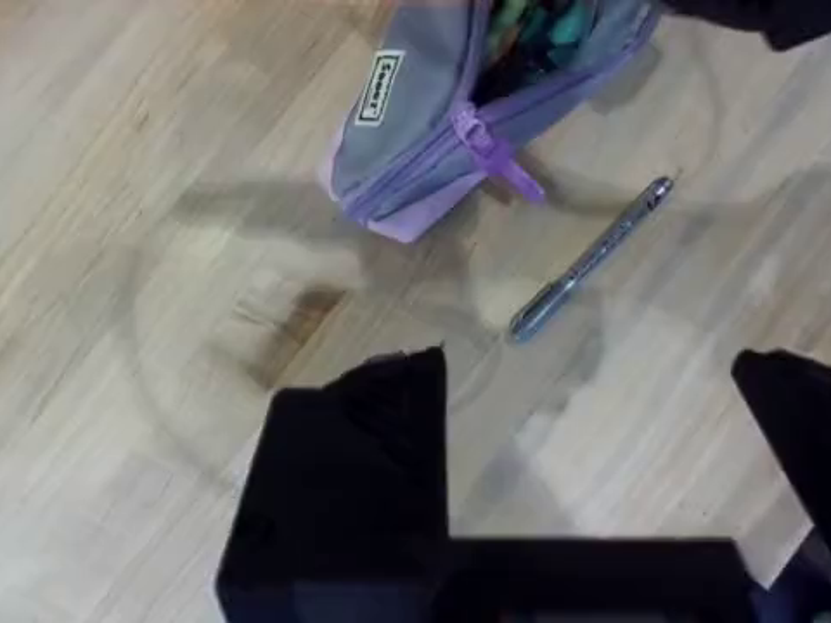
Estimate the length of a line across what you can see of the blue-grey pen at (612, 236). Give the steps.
Actual size ≈ 14.3 cm
Edges: (511, 338), (670, 179)
Size in the image = √((670 − 511)² + (338 − 179)²) = 225 px
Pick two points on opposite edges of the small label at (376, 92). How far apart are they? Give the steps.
Actual size ≈ 4.2 cm
Edges: (366, 125), (390, 51)
Size in the image = √((390 − 366)² + (125 − 51)²) = 78 px
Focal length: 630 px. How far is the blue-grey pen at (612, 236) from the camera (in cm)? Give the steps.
Distance from the camera = focal length × actual size ÷ size in the image = 630 × 14.3 ÷ 225 = 40.0 cm
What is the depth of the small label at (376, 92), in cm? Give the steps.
Distance from the camera = focal length × actual size ÷ size in the image = 630 × 4.2 ÷ 78 = 33.9 cm
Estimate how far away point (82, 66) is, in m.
0.344
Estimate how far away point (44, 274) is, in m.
0.348
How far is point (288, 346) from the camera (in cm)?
37.4
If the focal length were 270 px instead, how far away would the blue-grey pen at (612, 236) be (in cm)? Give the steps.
Distance from the camera = focal length × actual size ÷ size in the image = 270 × 14.3 ÷ 225 = 17.2 cm
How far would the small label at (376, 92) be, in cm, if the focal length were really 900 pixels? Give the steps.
Distance from the camera = focal length × actual size ÷ size in the image = 900 × 4.2 ÷ 78 = 48.5 cm
